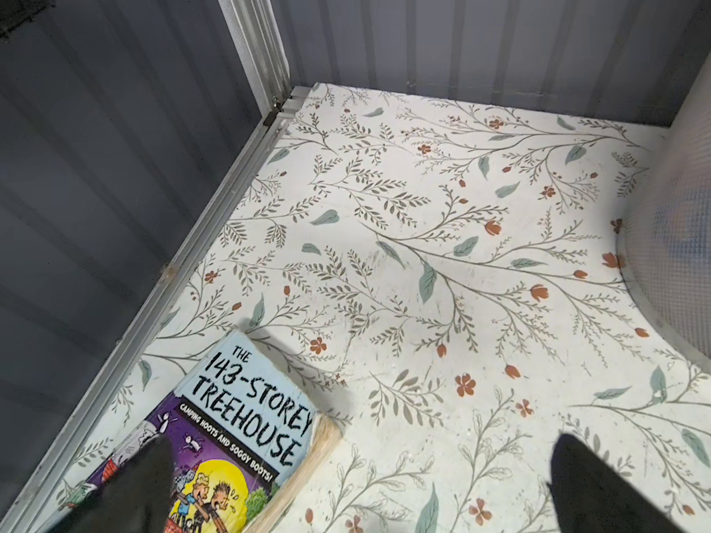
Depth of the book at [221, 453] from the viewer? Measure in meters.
0.289 m

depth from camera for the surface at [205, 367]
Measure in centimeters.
32.8 cm

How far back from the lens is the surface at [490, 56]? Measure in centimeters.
44.6 cm

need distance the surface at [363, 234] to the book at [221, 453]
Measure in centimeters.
22.0 cm

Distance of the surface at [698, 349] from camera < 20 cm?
nope

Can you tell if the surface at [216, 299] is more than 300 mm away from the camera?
yep

